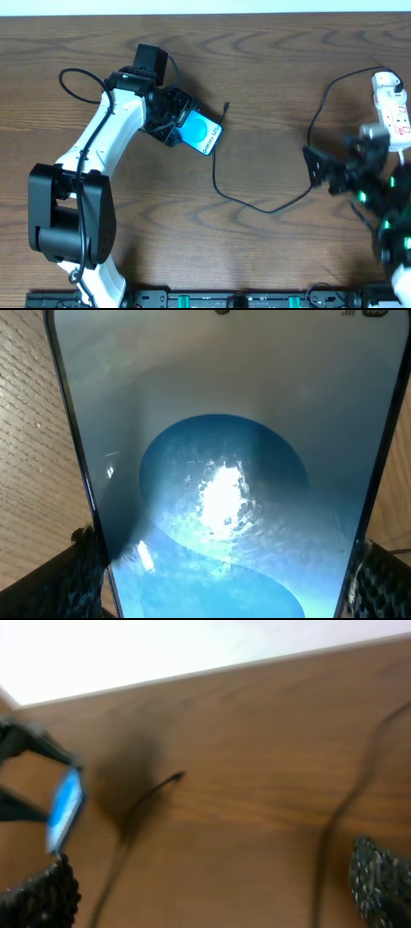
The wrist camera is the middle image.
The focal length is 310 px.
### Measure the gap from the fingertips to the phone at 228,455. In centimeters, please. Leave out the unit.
4

